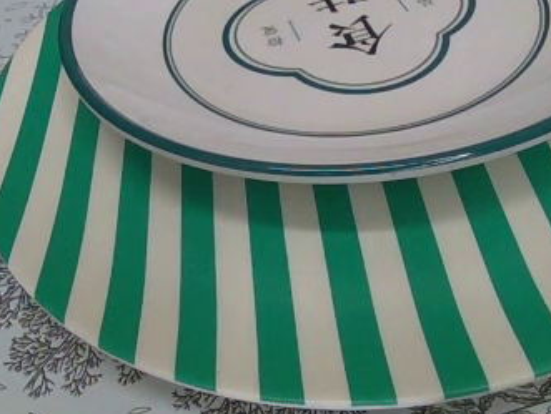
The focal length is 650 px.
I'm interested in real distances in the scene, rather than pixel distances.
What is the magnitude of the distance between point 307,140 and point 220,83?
45 millimetres

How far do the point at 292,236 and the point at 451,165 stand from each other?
0.047 meters

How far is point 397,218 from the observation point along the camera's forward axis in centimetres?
17.6

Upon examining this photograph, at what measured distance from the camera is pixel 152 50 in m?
0.227

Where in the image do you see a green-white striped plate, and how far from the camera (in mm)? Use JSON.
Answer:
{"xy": [372, 301], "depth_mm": 161}

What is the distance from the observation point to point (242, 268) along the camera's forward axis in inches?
6.79

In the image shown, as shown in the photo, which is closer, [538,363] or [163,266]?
[538,363]

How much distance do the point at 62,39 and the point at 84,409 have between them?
4.68 inches

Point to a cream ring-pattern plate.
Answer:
[372, 2]

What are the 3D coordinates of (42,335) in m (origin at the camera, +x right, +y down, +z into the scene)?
(-0.070, 0.038, 0.192)

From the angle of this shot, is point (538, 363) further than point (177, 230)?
No

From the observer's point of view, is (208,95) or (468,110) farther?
(208,95)

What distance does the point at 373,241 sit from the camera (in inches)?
6.80

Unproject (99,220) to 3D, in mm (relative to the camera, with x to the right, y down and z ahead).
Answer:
(-52, 4, 190)

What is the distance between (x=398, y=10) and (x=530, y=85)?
61mm

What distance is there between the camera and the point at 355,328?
0.156 m

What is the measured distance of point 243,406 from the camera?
0.170m

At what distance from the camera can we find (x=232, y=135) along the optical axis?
18.6 cm

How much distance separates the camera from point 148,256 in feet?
0.586
